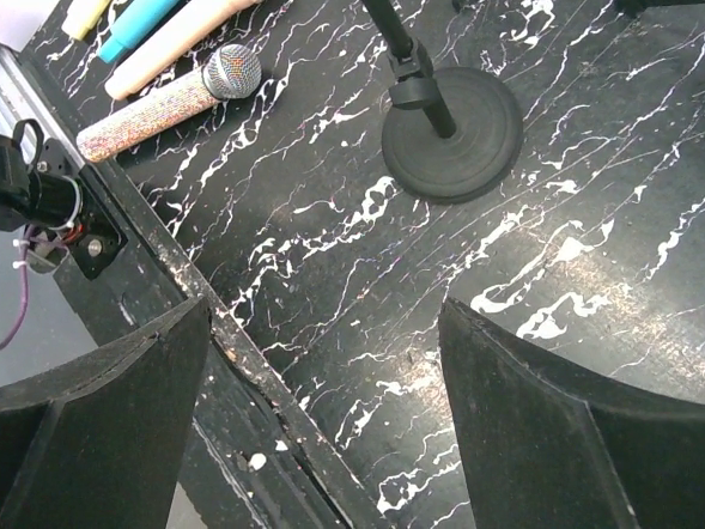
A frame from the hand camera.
Looking down the gripper's axis, the fingertips are behind the round-based stand at (448, 170) by 20.8 cm.
The forward offset of the small tripod at (631, 2) from the gripper's fingertips along the gripper's axis is 27.7 cm.
The sideways correction needed to align the end effector with the round-based stand at (448, 170) is 9.7 cm to the right.
Measured sideways from the fingers, the position of the small tripod at (631, 2) is 22.5 cm to the right.
